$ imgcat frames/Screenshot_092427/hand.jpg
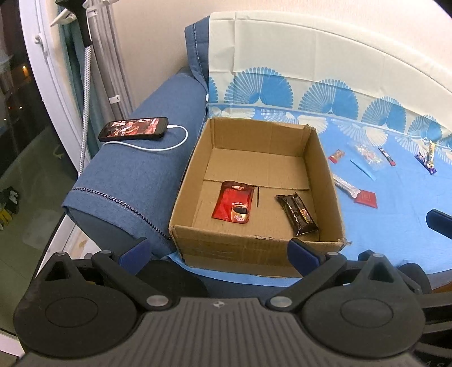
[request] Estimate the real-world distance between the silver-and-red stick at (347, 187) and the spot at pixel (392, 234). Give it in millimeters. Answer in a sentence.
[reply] My estimate is 186 millimetres.
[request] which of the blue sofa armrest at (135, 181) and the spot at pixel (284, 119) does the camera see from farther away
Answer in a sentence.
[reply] The spot at pixel (284, 119) is farther.
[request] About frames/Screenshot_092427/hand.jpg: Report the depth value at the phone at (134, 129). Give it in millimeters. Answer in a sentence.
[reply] The camera is 430 millimetres from the phone at (134, 129).
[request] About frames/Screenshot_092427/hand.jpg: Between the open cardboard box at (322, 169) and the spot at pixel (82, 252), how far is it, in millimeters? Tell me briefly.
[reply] approx 1087 millimetres
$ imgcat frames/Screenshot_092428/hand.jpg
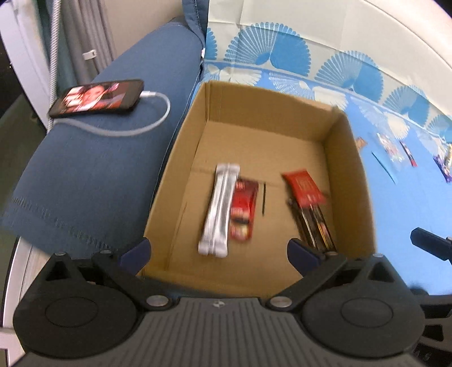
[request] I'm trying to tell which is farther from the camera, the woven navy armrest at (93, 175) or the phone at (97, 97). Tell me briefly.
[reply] The phone.
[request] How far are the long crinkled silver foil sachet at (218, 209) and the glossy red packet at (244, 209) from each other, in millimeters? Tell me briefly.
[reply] Around 44 millimetres, point to point.
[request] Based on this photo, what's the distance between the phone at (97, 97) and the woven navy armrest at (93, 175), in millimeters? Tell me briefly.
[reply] approx 132 millimetres
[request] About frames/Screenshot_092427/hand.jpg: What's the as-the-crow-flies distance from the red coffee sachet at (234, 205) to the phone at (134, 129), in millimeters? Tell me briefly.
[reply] Estimated: 281 millimetres.
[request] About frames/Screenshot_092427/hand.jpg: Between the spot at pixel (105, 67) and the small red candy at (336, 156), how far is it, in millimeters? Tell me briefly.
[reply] roughly 938 millimetres
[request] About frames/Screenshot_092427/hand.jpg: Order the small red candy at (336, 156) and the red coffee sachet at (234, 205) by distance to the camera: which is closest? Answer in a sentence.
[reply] That would be the red coffee sachet.
